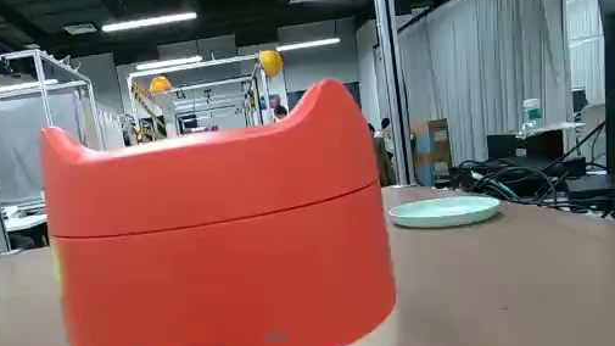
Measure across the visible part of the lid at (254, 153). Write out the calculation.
Physical size: about 14.6 cm
Edges: (46, 190), (368, 134)
Size in pixels = sqrt((368 - 46)^2 + (190 - 134)^2) = 327 px
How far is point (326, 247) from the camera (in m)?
0.19
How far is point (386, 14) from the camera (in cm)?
126.7
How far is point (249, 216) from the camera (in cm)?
17.8
